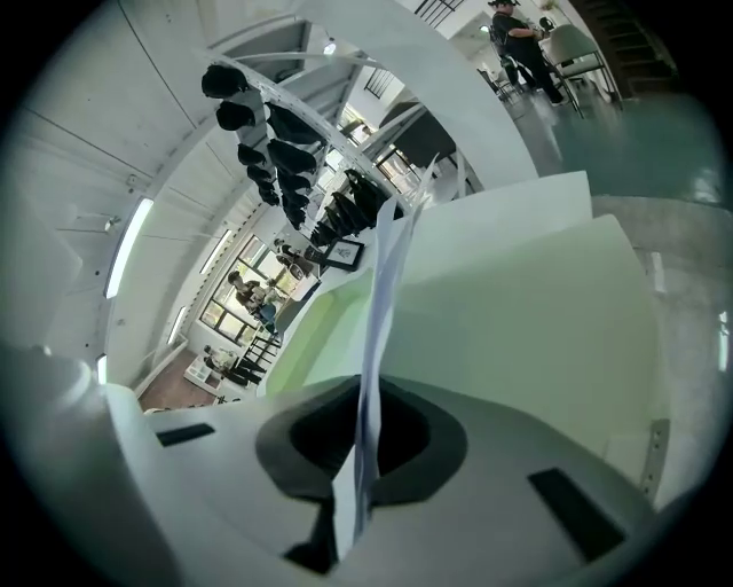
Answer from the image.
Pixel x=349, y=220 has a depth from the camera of 80.6 centimeters.
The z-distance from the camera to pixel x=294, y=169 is 66.8 centimeters.
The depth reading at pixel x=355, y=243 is 59.4 centimeters.
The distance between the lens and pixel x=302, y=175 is 87.3 centimeters.
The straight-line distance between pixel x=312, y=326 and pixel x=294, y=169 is 72.8 centimeters.
